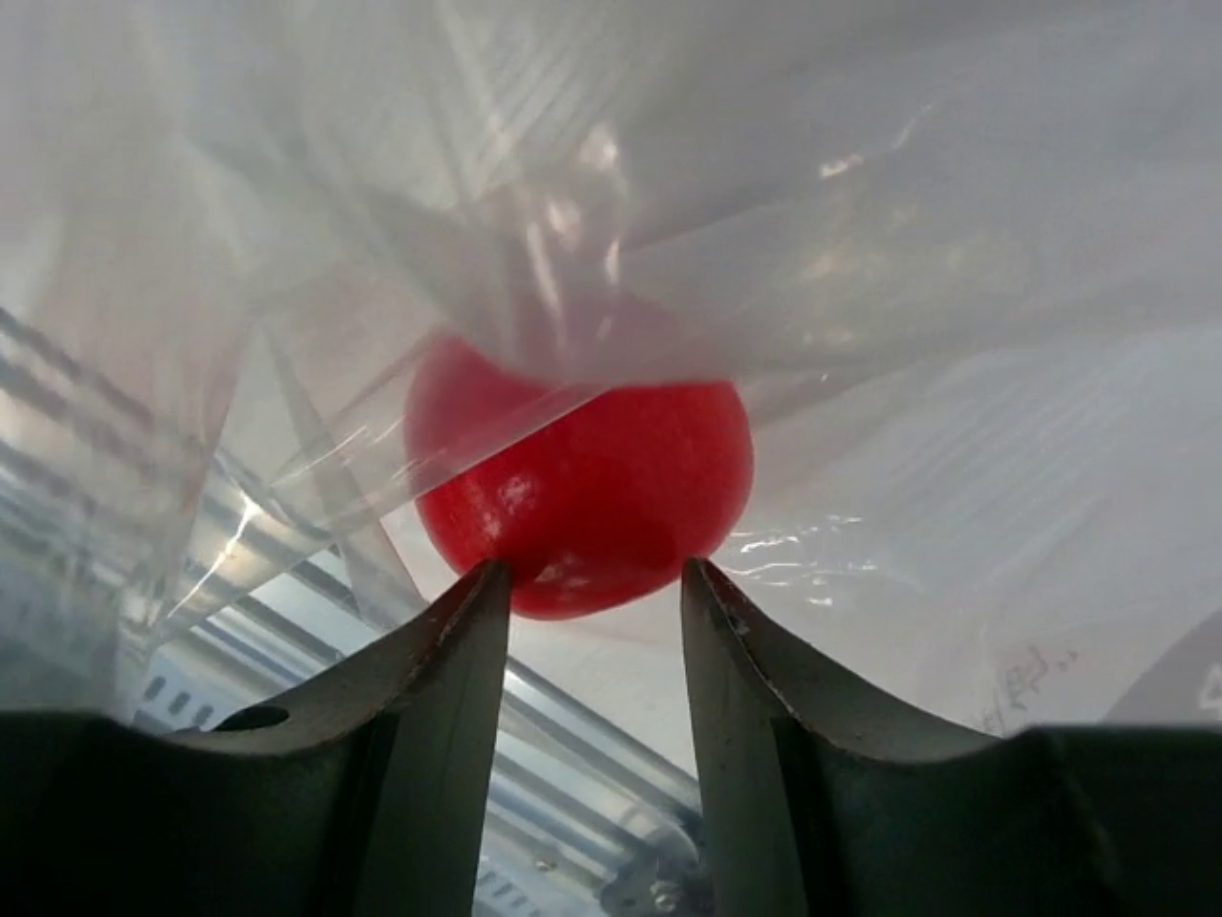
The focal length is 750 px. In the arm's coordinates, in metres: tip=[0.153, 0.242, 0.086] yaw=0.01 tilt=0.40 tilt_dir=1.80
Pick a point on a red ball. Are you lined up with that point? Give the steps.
Red ball: at (596, 507)
Going straight down, the gripper lands at: (597, 539)
Offset right in the image ≈ -0.001 m
Offset up in the image ≈ 0.007 m
Image right, in the arm's axes = (cos(yaw), sin(yaw)) = (cos(0.01), sin(0.01)) = (1.000, 0.010)
Image up, in the arm's axes = (-sin(yaw), cos(yaw)) = (-0.010, 1.000)
Move = offset right × image right + offset up × image up = -0.001 × (1.000, 0.010) + 0.007 × (-0.010, 1.000) = (-0.001, 0.007) m
New position = tip + move = (0.153, 0.242) + (-0.001, 0.007) = (0.152, 0.249) m
Distance to move = √((-0.001)² + 0.007²) = 0.007 m
Lined up (within 0.02 m)? 0.007 < 0.02, so yes
